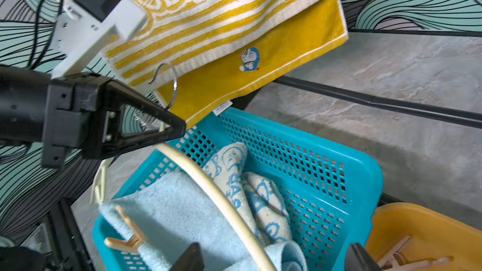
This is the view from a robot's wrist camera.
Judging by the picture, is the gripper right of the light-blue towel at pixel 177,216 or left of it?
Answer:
right
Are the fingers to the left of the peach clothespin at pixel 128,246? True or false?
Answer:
false
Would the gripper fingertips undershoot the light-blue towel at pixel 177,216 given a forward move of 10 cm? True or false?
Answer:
true
